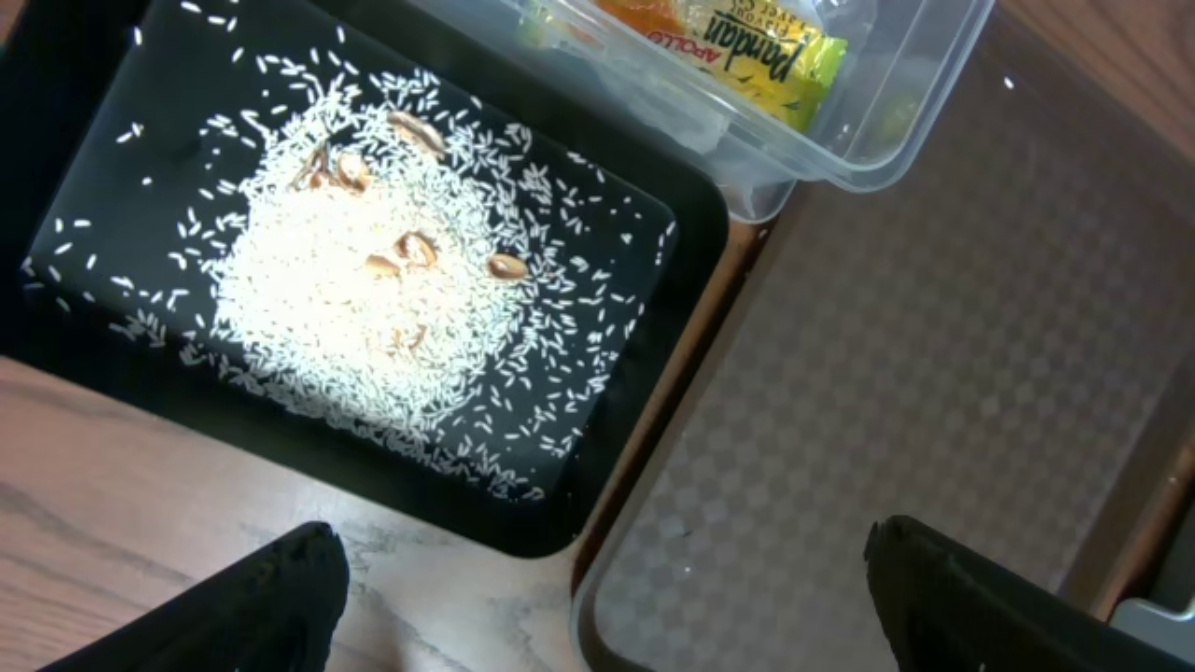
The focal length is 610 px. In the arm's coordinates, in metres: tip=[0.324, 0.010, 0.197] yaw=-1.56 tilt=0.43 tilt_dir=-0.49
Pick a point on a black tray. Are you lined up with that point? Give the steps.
Black tray: pixel (68, 45)
Going straight down, the gripper lands at: (507, 373)
Offset right in the image ≈ -0.170 m
Offset up in the image ≈ 0.133 m
Image right, in the arm's axes = (cos(yaw), sin(yaw)) = (cos(-1.56), sin(-1.56)) = (0.011, -1.000)
Image up, in the arm's axes = (-sin(yaw), cos(yaw)) = (1.000, 0.011)
Move = offset right * image right + offset up * image up = -0.170 * (0.011, -1.000) + 0.133 * (1.000, 0.011) = (0.131, 0.171) m
New position = tip + move = (0.324, 0.010) + (0.131, 0.171) = (0.455, 0.181) m
Length of the move = sqrt(0.131^2 + 0.171^2) = 0.215 m
Lined up (within 0.02 m)? 0.215 >= 0.02, so no
